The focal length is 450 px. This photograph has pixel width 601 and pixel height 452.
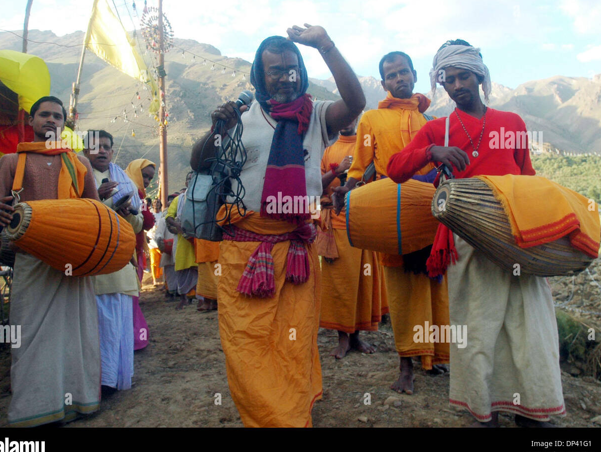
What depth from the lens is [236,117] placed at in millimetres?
2518

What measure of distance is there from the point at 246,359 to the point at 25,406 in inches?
64.6

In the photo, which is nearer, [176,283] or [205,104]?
[176,283]

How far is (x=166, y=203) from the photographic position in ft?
42.5

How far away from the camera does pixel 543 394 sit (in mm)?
2270

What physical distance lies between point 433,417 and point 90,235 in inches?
96.7

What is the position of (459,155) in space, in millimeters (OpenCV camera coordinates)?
(835, -369, 2386)

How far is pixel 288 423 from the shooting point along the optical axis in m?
2.28

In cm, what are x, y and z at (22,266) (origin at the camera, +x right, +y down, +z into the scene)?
(-185, 27, 297)

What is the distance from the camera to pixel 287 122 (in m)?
2.54

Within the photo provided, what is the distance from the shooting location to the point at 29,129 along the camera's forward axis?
5738 mm

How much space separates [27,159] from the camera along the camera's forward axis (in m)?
3.09

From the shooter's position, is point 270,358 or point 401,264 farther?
point 401,264

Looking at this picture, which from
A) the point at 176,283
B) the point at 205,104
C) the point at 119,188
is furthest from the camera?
the point at 205,104

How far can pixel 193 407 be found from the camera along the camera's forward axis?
10.3ft

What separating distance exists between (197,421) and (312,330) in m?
1.08

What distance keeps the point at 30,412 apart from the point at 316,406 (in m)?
1.87

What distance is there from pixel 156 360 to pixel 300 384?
260cm

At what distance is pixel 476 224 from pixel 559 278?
598cm

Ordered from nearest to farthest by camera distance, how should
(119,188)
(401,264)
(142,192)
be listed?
1. (401,264)
2. (119,188)
3. (142,192)

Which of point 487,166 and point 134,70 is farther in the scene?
point 134,70

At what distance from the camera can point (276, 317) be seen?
2481 millimetres

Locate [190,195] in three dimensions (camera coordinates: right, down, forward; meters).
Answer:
(-0.61, -0.17, 2.47)
